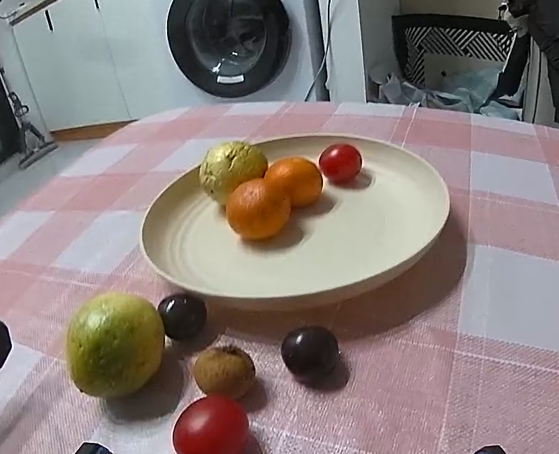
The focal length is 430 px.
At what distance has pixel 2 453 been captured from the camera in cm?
16.4

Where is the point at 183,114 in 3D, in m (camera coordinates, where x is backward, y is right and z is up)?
(-0.564, -0.129, 0.159)

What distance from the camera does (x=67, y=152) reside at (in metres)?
2.07

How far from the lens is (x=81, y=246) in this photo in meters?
0.32

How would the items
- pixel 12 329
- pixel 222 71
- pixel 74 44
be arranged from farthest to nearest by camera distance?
pixel 74 44
pixel 222 71
pixel 12 329

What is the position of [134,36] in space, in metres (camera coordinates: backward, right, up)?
(-1.605, -0.592, 0.832)

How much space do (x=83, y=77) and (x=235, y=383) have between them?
2108 millimetres

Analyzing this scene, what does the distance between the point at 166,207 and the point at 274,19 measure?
1120 mm

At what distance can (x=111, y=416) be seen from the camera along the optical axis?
6.90 inches

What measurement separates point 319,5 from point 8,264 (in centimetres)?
118.5

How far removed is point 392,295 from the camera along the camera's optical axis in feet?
0.70

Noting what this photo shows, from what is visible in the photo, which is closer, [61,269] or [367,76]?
[61,269]

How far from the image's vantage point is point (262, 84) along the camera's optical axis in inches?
53.38

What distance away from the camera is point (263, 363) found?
189 millimetres

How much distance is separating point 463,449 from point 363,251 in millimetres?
129

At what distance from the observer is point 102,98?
1.89 metres

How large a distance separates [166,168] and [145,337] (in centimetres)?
26.4

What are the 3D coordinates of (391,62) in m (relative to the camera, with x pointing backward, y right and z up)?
(-1.510, 0.409, 0.646)

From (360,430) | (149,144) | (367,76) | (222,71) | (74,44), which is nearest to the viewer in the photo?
(360,430)

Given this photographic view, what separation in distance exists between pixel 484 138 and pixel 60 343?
390mm

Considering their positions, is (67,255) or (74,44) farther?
(74,44)

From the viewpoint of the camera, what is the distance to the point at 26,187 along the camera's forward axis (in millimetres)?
1807

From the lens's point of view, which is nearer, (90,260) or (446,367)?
(446,367)
